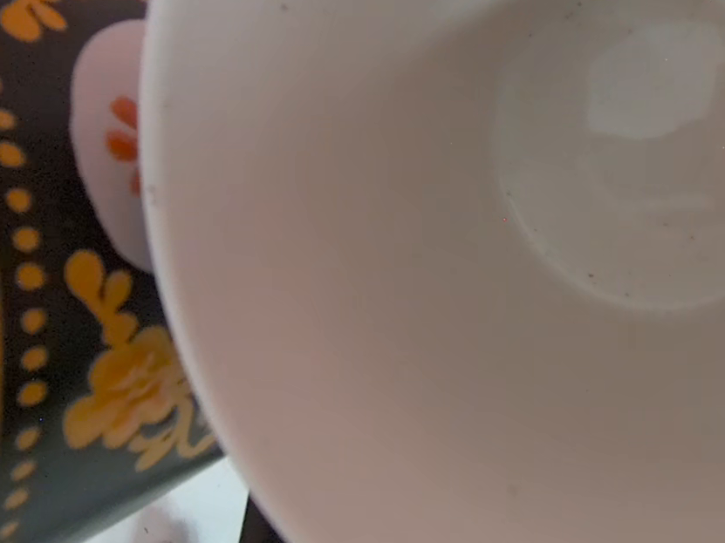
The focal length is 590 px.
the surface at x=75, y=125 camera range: 8 cm
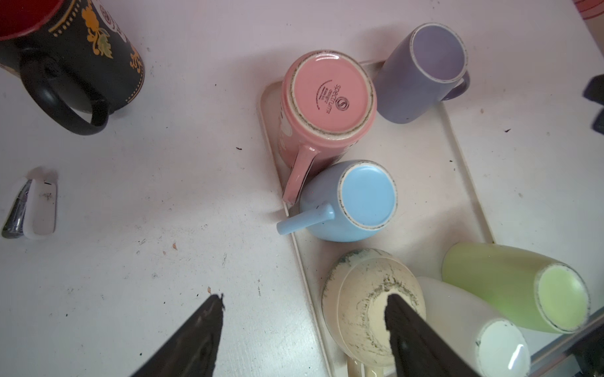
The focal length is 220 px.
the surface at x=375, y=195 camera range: 19 cm
